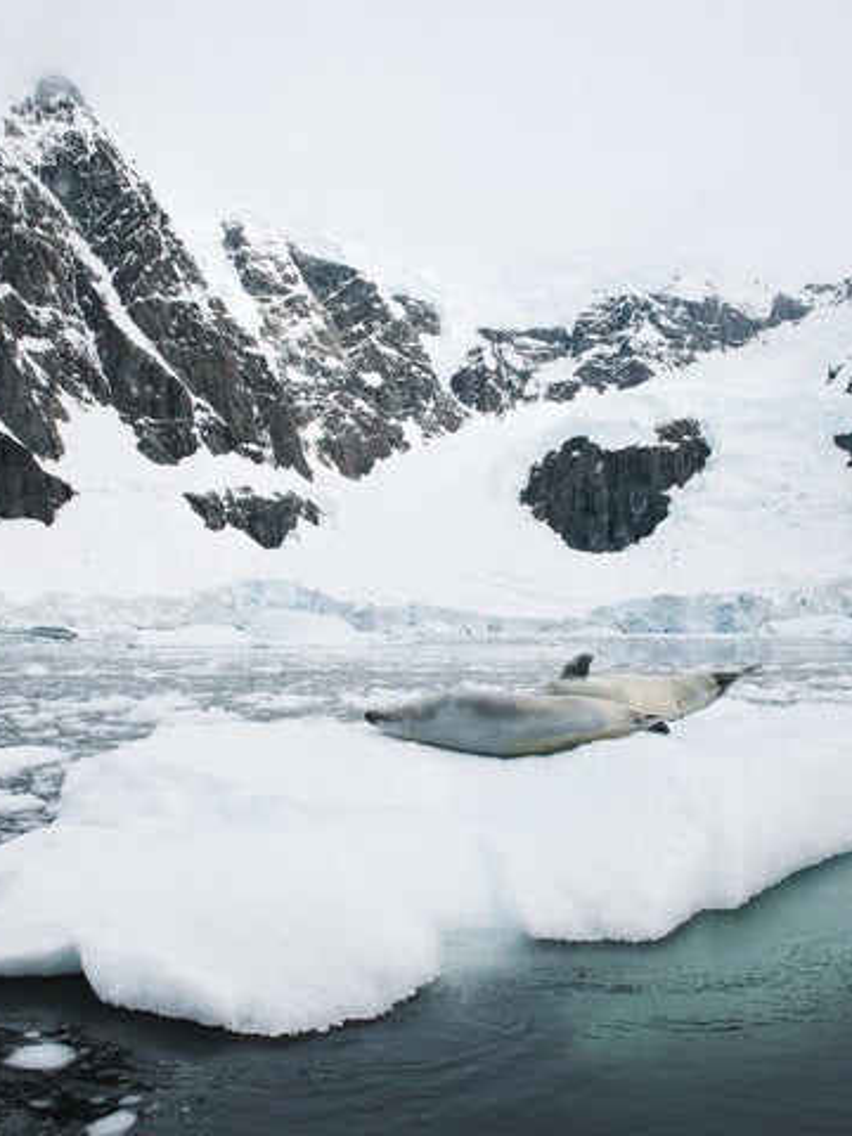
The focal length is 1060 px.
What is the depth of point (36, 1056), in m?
3.928
